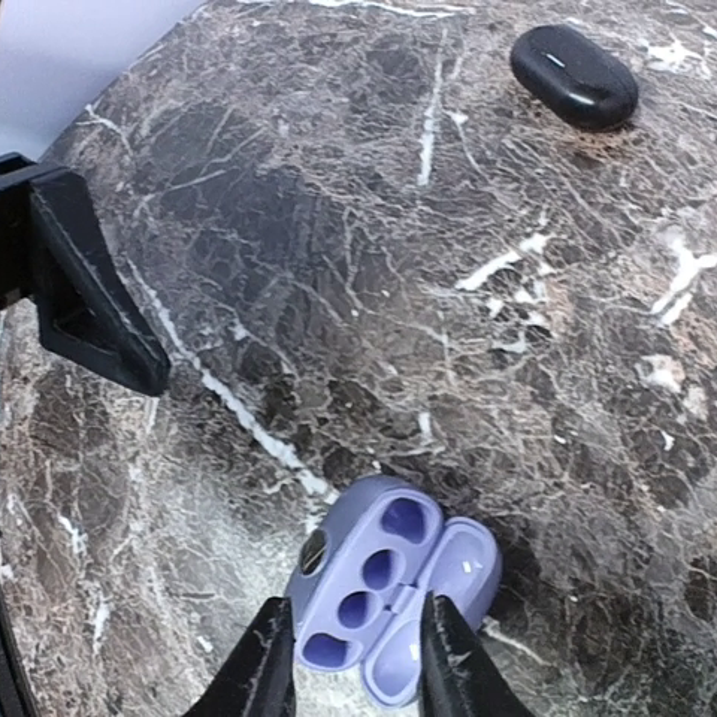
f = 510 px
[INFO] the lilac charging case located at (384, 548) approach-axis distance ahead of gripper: 3.8 cm.
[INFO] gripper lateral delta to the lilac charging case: Right 0.8 cm.
